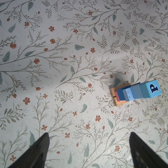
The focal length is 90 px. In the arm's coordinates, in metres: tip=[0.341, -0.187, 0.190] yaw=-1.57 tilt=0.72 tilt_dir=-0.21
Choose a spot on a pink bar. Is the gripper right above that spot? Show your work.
Pink bar: at (117, 96)
Going straight down, the gripper lands at: (77, 119)
Gap right in the picture ≈ 0.115 m
Gap up in the picture ≈ 0.057 m
Picture right, in the arm's axes = (cos(yaw), sin(yaw)) = (cos(-1.57), sin(-1.57)) = (0.001, -1.000)
Picture up, in the arm's axes = (-sin(yaw), cos(yaw)) = (1.000, 0.001)
Move = gap right × picture right + gap up × picture up = 0.115 × (0.001, -1.000) + 0.057 × (1.000, 0.001) = (0.057, -0.115) m
Goal = tip + move = (0.341, -0.187) + (0.057, -0.115) = (0.398, -0.302) m
Distance to move = √(0.057² + (-0.115)²) = 0.128 m
Lined up (within 0.02 m)? 0.128 ≥ 0.02, so no
